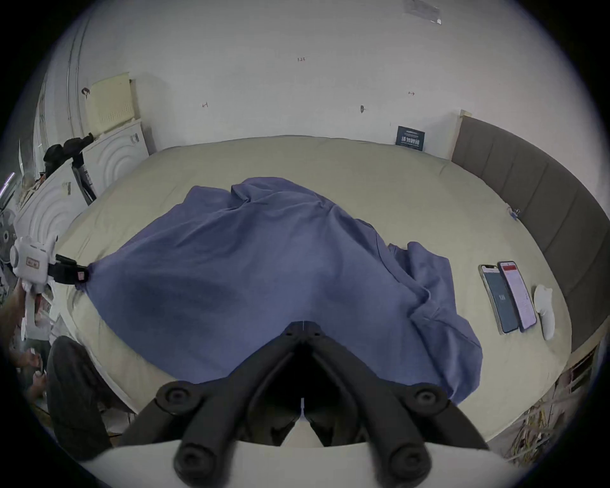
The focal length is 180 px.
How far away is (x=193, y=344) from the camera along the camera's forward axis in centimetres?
15.4

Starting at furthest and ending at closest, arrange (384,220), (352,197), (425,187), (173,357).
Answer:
(425,187), (352,197), (384,220), (173,357)

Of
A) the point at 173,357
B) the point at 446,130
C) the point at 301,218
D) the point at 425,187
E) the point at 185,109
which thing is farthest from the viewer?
the point at 185,109

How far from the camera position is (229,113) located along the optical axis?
870 millimetres

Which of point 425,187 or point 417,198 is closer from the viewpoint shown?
point 417,198

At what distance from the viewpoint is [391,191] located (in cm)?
41.0

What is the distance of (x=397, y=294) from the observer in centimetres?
20.6

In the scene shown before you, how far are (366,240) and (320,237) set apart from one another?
0.068 m

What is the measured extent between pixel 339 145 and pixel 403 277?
2.300 feet

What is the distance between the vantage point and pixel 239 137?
971 mm

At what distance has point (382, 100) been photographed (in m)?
0.719

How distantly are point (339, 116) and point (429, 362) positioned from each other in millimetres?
1088

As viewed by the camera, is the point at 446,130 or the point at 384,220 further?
the point at 446,130

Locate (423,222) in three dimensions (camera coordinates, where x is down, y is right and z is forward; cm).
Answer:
(-4.6, 24.8, 32.4)

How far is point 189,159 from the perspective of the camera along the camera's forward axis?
2.219 ft

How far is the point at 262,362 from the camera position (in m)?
0.066

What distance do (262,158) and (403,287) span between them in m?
0.591

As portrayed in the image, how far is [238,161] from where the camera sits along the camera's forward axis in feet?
1.858

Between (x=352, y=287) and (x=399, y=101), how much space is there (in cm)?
106.9

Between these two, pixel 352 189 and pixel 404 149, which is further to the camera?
pixel 404 149

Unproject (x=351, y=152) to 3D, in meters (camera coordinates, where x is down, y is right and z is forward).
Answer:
(-0.360, 0.184, 0.638)

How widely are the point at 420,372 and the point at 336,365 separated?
0.165 m

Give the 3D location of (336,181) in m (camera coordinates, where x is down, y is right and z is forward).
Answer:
(-0.159, 0.079, 0.434)
